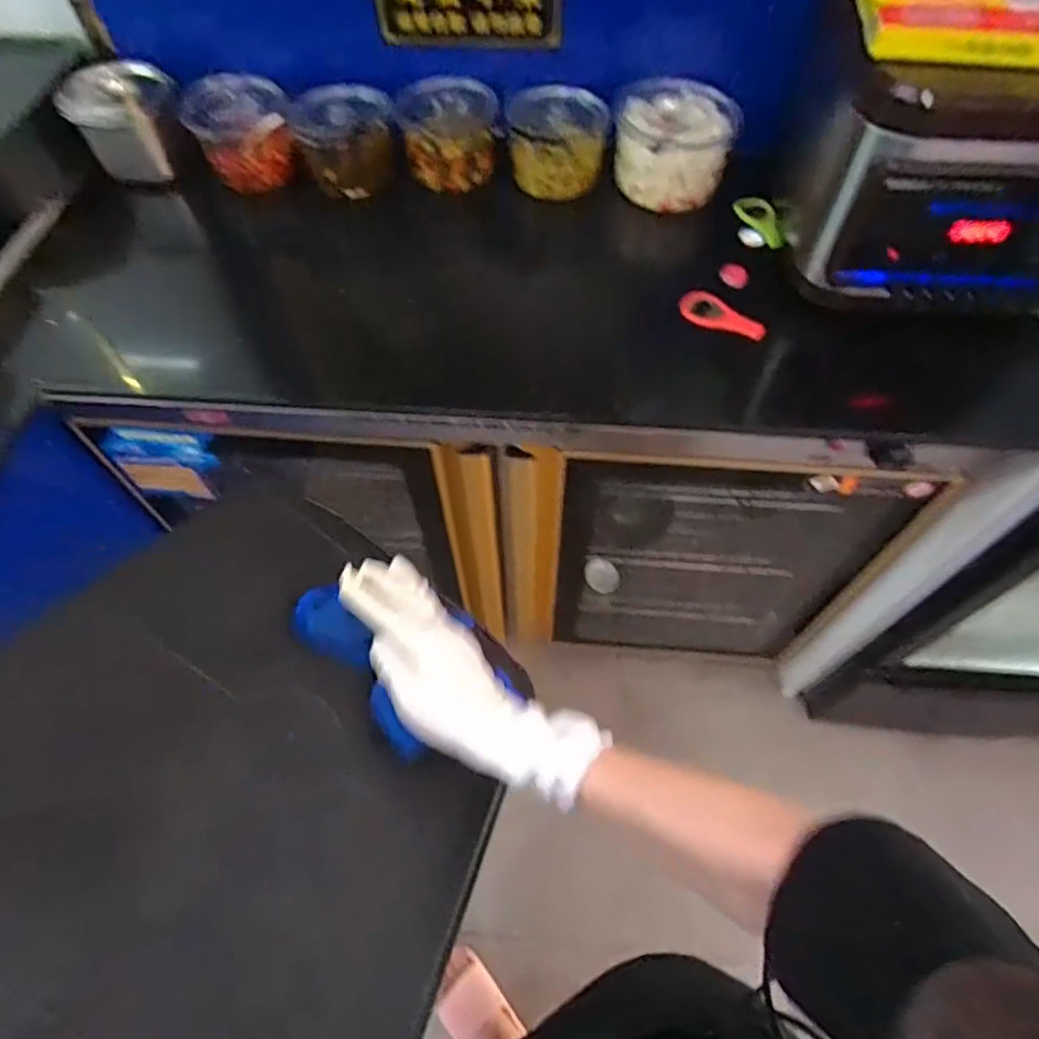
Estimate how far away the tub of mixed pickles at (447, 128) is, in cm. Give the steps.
Edge pixels: (447, 76), (447, 193)
True size across the view ≈ 15.6 cm
Apparent size = 193 - 76 = 117 px
Focal length ≈ 650 px
Depth = focal length × true size / apparent size = 650 × 15.6 / 117 = 86.7 cm
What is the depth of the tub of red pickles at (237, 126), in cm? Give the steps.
Edge pixels: (240, 74), (240, 194)
True size across the view ≈ 16.0 cm
Apparent size = 194 - 74 = 120 px
Depth = focal length × true size / apparent size = 650 × 16.0 / 120 = 86.7 cm
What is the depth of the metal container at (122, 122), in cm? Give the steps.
Edge pixels: (122, 60), (122, 182)
True size across the view ≈ 16.3 cm
Apparent size = 182 - 60 = 122 px
Depth = focal length × true size / apparent size = 650 × 16.3 / 122 = 86.8 cm
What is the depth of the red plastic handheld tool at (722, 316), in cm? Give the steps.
Edge pixels: (683, 295), (759, 341)
True size across the view ≈ 10.2 cm
Apparent size = √((759 - 683)² + (341 - 295)²) = 89 px
Depth = focal length × true size / apparent size = 650 × 10.2 / 89 = 74.5 cm
